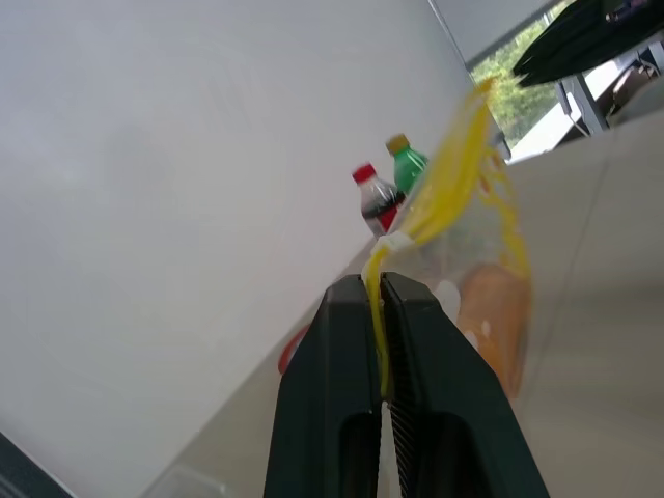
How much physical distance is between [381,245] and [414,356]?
40mm

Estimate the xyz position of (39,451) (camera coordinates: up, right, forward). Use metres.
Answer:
(-0.284, -0.415, 0.567)

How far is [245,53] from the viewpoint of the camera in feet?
2.784

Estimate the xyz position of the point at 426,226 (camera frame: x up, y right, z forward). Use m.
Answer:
(0.007, 0.026, 0.112)

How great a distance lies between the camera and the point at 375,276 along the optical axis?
0.097 metres

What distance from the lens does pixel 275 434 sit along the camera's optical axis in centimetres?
6.1

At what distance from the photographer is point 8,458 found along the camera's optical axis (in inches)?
21.17

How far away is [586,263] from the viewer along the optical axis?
1.154ft

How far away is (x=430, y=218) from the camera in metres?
0.113

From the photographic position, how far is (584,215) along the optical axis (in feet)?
1.353

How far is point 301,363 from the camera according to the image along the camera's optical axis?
0.231 feet

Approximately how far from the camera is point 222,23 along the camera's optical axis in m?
0.835

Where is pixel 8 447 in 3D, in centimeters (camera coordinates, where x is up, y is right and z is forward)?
(-26.6, -44.0, 54.3)

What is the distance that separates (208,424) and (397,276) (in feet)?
1.728
